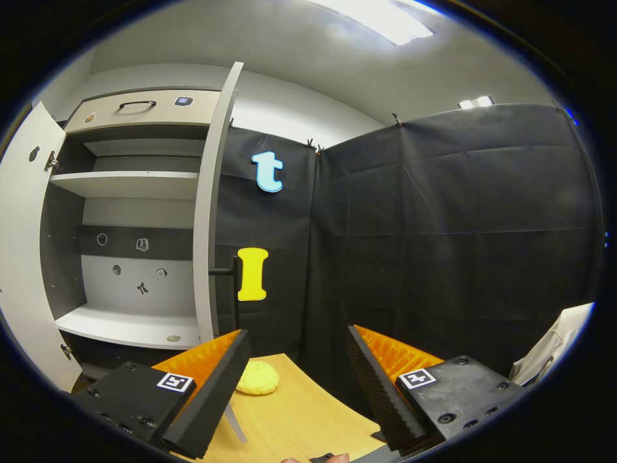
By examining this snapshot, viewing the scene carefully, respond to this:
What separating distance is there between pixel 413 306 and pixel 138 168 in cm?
121.0

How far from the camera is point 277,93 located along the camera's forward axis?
2267mm

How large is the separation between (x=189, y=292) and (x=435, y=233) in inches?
38.37

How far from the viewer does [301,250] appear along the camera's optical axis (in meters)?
1.32

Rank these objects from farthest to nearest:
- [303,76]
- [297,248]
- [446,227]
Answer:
[303,76] → [297,248] → [446,227]

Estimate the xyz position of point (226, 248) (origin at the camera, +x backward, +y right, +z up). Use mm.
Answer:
(-1056, -436, -101)

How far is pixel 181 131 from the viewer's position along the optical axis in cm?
43.2

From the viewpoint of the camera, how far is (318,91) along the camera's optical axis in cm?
273.0

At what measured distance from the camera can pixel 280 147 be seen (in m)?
1.34

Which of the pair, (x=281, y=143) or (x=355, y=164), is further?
(x=281, y=143)

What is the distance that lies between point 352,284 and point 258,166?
3.057ft

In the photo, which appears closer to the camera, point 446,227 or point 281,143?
point 446,227

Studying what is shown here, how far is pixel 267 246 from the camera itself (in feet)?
3.91

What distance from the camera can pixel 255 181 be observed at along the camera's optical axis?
119.3cm

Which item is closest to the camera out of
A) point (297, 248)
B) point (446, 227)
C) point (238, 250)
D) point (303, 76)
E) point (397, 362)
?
point (397, 362)

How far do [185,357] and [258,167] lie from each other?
49.38 inches

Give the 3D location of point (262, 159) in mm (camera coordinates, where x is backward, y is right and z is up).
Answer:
(-1224, -281, 513)

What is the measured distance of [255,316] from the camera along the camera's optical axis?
1.10m

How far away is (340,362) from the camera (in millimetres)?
968

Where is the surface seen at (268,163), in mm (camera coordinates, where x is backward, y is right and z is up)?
(-1244, -246, 487)

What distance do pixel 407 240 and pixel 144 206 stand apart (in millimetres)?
1051

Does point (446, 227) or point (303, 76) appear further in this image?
point (303, 76)

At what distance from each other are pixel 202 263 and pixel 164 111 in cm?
50.7
